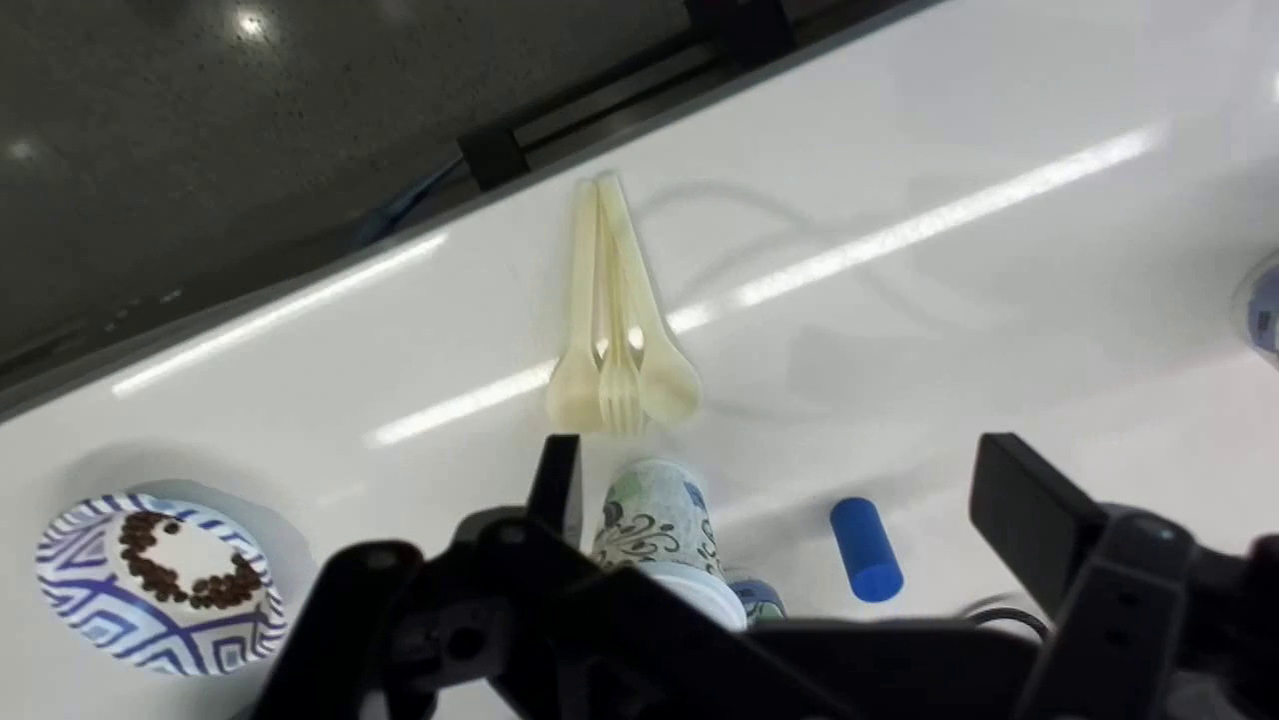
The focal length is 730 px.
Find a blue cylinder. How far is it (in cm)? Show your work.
Position in the image: (872, 568)
Opposite edges: (849, 498), (883, 600)
Apparent span = √((883 − 849)² + (600 − 498)²) = 108 px
True span ≈ 6.5 cm
Depth = focal length × true span ÷ apparent span = 730 × 6.5 ÷ 108 = 43.9 cm
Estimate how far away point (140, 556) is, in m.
0.483
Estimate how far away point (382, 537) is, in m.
0.478
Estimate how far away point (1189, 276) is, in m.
0.393
